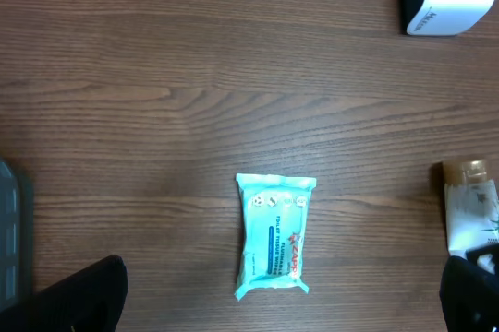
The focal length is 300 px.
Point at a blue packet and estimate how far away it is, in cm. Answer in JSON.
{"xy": [273, 194], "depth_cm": 32.0}
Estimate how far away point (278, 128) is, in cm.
35.2
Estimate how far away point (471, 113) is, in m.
0.391
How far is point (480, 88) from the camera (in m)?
0.396
